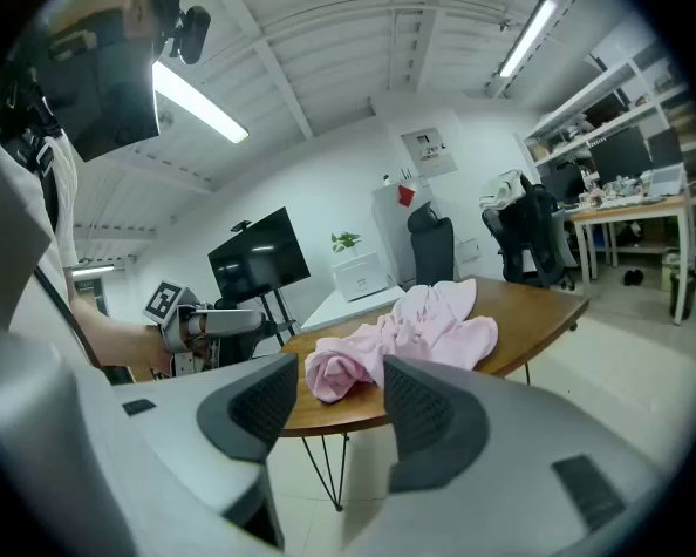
The distance of the surface at (484,238) from the surface at (425,246) is about 3.5 feet.
The surface at (425,246) appears at a camera distance of 4.0 feet.
Between the surface at (366,269) and the surface at (484,238), the one that lies farther from the camera is the surface at (484,238).
The surface at (331,326) lies at a distance from the surface at (380,169) of about 6.1 feet.
The range from the camera to the surface at (380,169) is 6.0 feet.
The surface at (216,304) appears at a camera distance of 7.4 feet.
